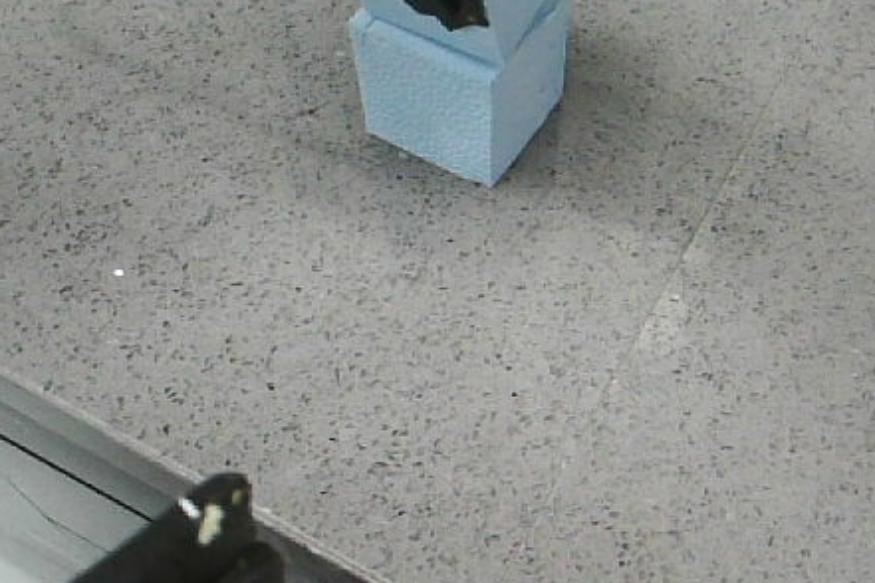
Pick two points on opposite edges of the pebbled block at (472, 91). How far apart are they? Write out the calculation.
True size ~ 7.9 cm
Edge pixels: (364, 105), (561, 81)
Apparent size = sqrt((561 - 364)**2 + (105 - 81)**2) = 198 px
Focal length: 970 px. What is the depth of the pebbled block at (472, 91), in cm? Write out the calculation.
Depth = focal length * true size / apparent size = 970 * 7.9 / 198 = 38.7 cm
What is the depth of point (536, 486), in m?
0.320
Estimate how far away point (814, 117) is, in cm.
42.3
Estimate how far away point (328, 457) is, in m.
0.322
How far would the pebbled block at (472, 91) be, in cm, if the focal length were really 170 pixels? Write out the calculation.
Depth = focal length * true size / apparent size = 170 * 7.9 / 198 = 6.8 cm
